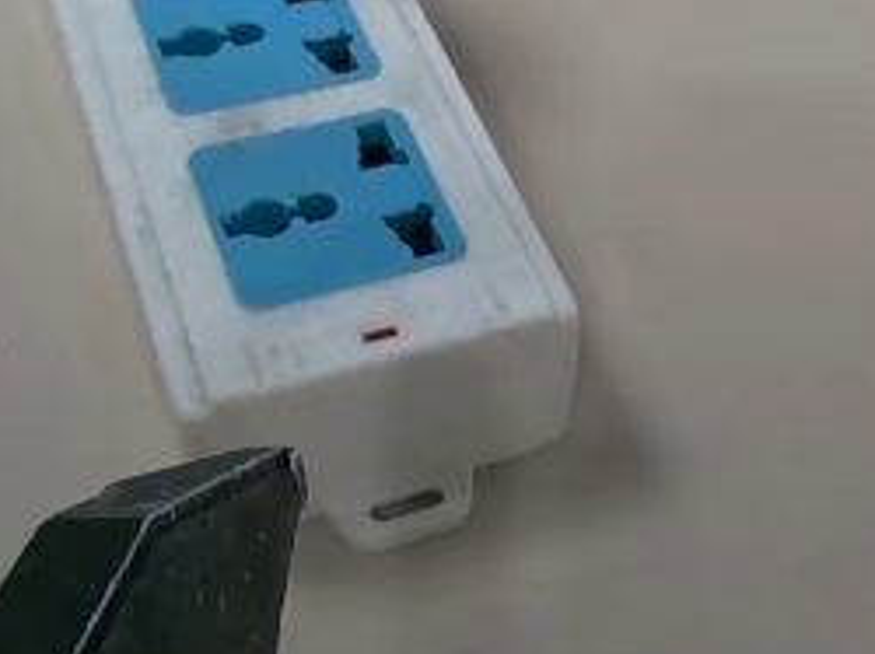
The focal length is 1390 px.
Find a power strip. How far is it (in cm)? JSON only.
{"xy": [351, 292], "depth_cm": 18.4}
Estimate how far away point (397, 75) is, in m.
0.215
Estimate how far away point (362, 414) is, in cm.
18.2
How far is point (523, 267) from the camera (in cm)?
19.0
